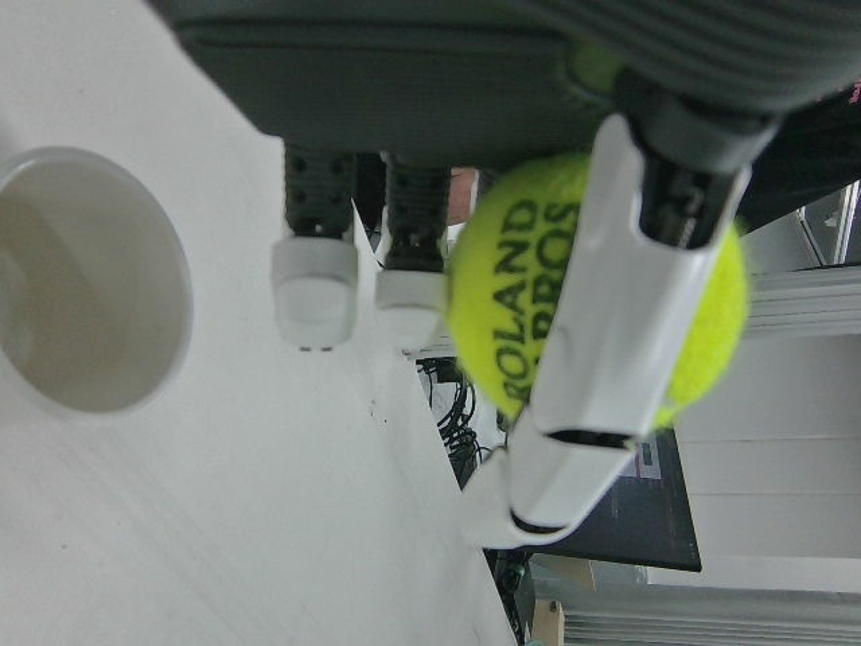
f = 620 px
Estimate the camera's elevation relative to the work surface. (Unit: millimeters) Approx. 264 mm.
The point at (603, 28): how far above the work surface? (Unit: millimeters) Approx. 263 mm.
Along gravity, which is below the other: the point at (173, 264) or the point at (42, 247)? The point at (42, 247).
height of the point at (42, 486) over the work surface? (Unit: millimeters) Approx. 0 mm.
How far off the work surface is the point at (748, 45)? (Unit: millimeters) Approx. 276 mm.
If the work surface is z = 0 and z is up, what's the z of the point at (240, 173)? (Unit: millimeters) Approx. 0 mm.
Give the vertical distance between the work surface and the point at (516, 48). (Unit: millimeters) Approx. 253 mm.
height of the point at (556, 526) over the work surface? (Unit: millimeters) Approx. 248 mm.
